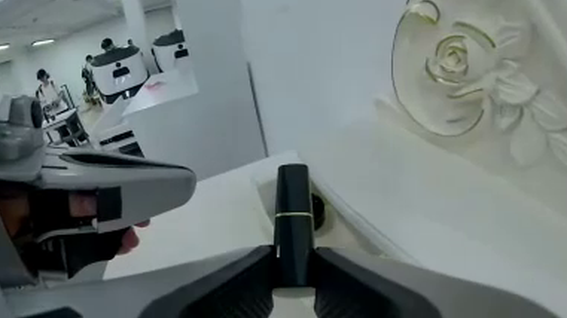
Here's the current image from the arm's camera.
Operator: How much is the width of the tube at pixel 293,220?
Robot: 2.1cm
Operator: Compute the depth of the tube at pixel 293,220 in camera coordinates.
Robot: 11.7cm
